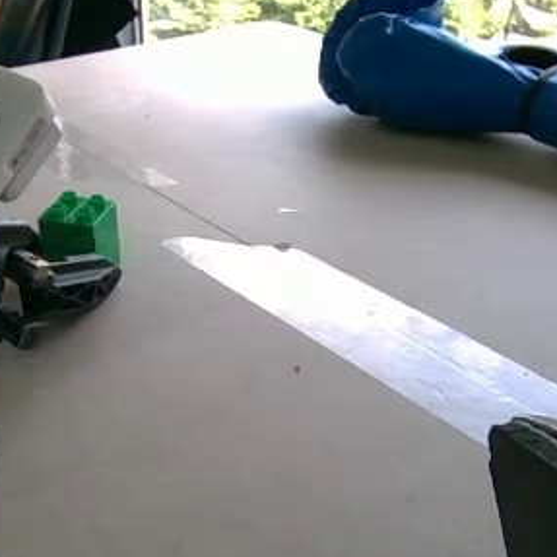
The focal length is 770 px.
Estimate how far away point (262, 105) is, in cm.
64.4
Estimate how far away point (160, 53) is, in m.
0.804
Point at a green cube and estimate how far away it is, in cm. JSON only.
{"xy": [78, 226], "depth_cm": 36.7}
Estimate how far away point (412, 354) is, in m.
0.342
